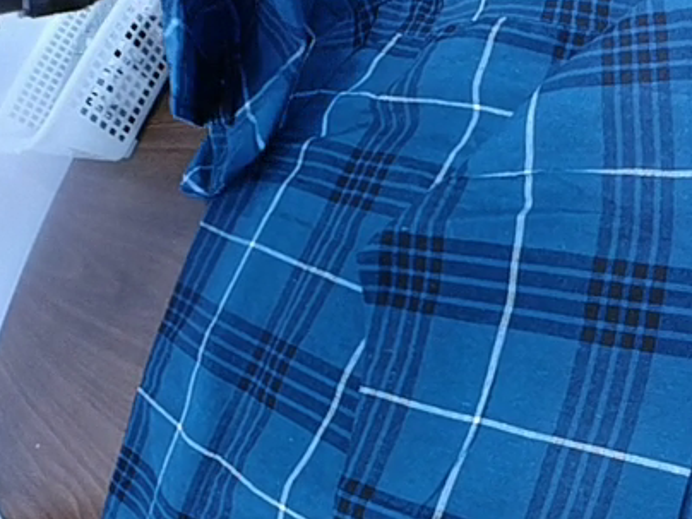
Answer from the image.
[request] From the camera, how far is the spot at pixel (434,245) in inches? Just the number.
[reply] 11.0
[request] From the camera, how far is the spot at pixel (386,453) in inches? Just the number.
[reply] 10.4
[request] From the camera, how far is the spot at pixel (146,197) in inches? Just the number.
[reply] 19.9
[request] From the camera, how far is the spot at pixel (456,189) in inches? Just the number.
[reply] 11.5
